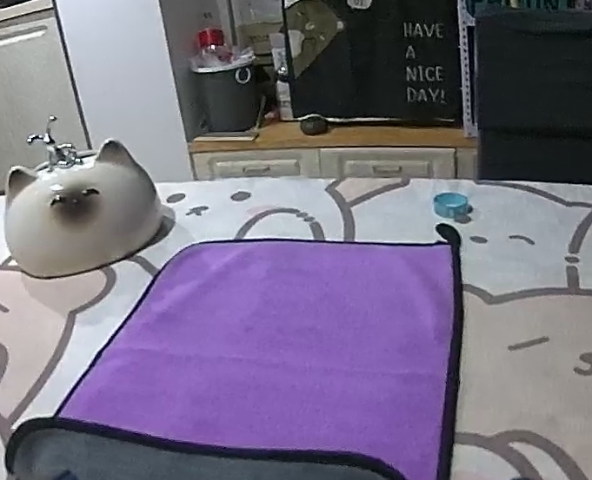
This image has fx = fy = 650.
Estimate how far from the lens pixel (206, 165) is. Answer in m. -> 2.495 m
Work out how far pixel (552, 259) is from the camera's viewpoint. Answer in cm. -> 58.4 cm
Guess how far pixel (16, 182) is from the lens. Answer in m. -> 0.650 m
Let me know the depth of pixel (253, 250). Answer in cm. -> 65.2 cm
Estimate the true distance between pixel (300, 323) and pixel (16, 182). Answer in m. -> 0.351 m
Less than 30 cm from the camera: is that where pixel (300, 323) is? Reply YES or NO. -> NO
